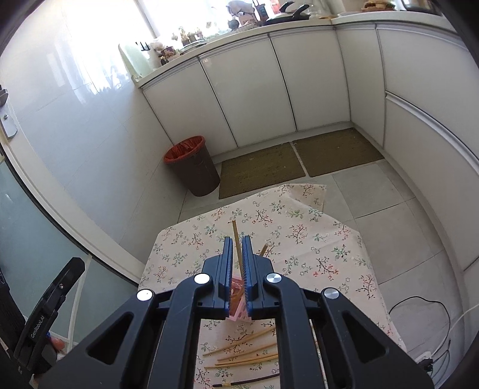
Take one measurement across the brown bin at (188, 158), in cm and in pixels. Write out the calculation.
Actual span: about 21.7 cm
Edges: (176, 174), (211, 160)
Apparent span = sqrt((211 - 176)^2 + (174 - 160)^2) = 38 px
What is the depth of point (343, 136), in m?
1.03
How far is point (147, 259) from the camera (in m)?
0.71
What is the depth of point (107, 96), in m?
0.61
